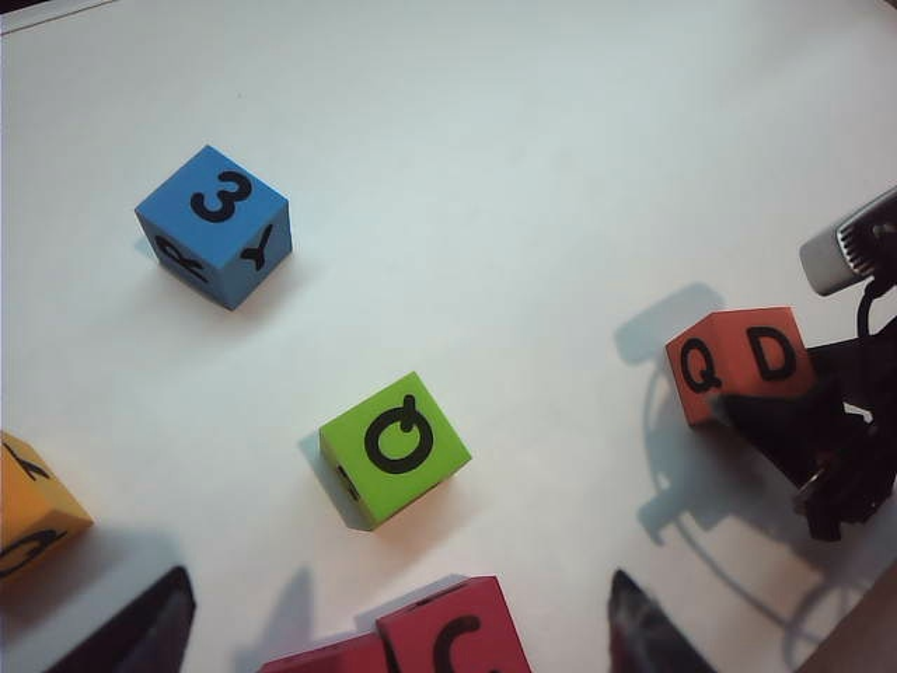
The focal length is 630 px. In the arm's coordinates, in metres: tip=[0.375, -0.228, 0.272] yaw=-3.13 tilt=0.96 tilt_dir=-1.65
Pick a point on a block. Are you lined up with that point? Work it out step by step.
Block: pixel (216, 225)
Spot straight below the gripper: (369, 627)
Offset right in the picture ≈ -0.088 m
Offset up in the picture ≈ 0.172 m
Picture right, in the arm's axes = (cos(yaw), sin(yaw)) = (cos(-3.13), sin(-3.13)) = (-1.000, -0.012)
Picture up, in the arm's axes = (-sin(yaw), cos(yaw)) = (0.012, -1.000)
Move = offset right × picture right + offset up × picture up = -0.088 × (-1.000, -0.012) + 0.172 × (0.012, -1.000) = (0.090, -0.171) m
Target = tip + move = (0.375, -0.228) + (0.090, -0.171) = (0.465, -0.399) m
Distance to move = √(0.090² + (-0.171)²) = 0.193 m
Lined up (within 0.02 m)? 0.193 ≥ 0.02, so no
